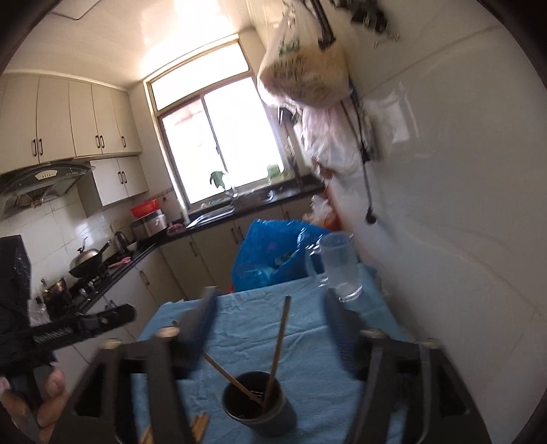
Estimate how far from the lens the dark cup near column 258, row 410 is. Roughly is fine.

9 inches

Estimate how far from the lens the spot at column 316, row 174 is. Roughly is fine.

67 inches

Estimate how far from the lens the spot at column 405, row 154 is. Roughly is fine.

13 inches

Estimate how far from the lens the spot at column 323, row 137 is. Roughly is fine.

23 inches

